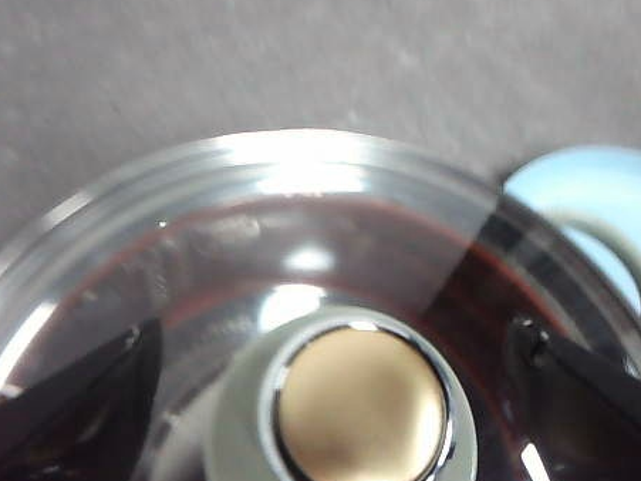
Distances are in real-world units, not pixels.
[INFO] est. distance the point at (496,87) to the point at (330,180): 0.260 metres.
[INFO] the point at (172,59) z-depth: 0.453 metres.
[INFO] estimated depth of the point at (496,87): 0.477 metres.
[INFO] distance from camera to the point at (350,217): 0.274 metres.
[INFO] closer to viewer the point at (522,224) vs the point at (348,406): The point at (348,406).
